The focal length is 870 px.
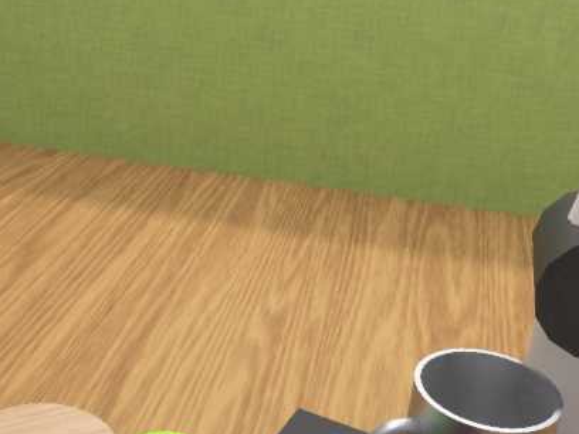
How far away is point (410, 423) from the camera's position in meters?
0.475

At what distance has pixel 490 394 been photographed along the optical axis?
20.84 inches

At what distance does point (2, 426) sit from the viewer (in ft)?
1.281

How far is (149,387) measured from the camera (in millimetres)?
638

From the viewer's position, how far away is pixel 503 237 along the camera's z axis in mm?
949

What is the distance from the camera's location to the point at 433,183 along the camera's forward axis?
1014mm

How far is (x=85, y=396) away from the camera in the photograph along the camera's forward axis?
62.0 cm

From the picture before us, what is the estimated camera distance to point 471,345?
0.740 meters

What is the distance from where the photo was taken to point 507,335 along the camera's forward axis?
760 mm
